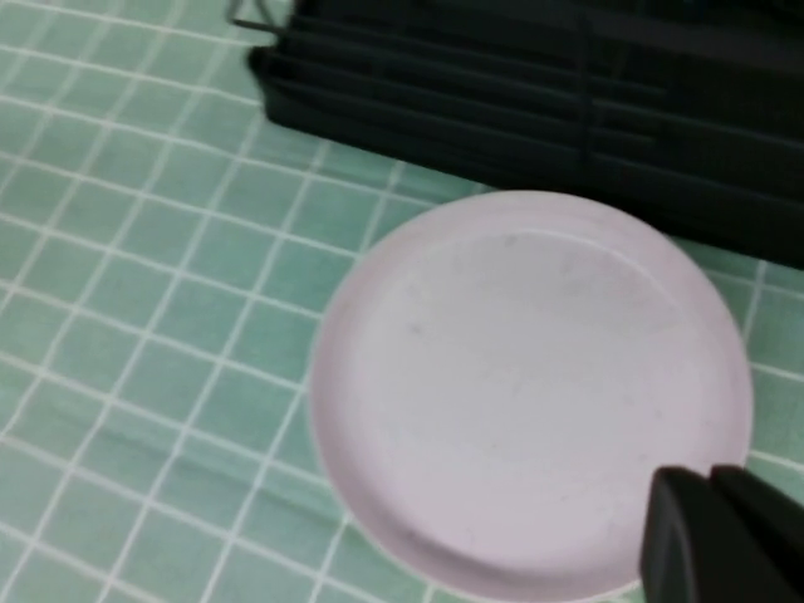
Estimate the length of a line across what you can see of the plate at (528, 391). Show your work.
Real span ~ 19.3 cm
Edges: (383, 550), (664, 236)
Span in the image = sqrt((664 - 383)**2 + (550 - 236)**2) = 421 px
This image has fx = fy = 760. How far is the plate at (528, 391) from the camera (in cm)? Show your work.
Depth = focal length * real span / span in the image = 760 * 19.3 / 421 = 34.8 cm
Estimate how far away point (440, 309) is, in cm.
38.3
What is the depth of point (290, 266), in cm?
41.6
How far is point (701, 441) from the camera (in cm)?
33.3
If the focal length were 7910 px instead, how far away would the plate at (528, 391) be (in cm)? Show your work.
Depth = focal length * real span / span in the image = 7910 * 19.3 / 421 = 362.6 cm
